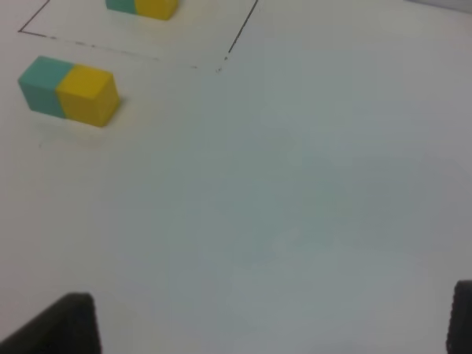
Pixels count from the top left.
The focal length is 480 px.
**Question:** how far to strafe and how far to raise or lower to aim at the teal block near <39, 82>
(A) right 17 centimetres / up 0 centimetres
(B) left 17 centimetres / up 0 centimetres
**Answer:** (B)

